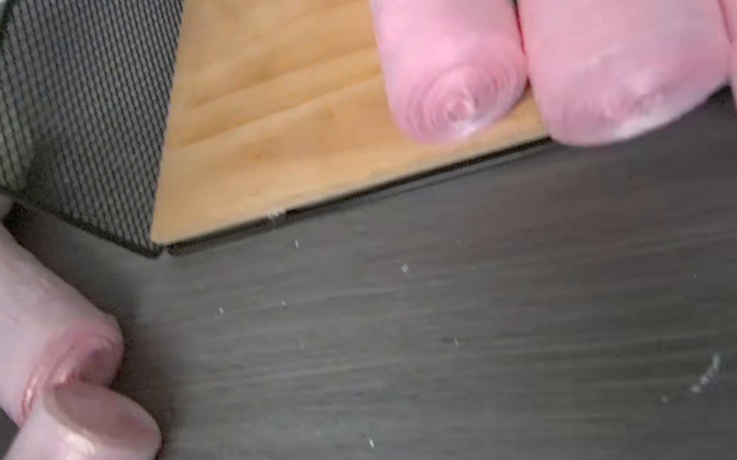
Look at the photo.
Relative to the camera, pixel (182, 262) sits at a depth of 27.6 centimeters.
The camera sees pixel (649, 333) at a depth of 16.2 centimeters.
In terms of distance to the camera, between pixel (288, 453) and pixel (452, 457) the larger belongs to pixel (288, 453).
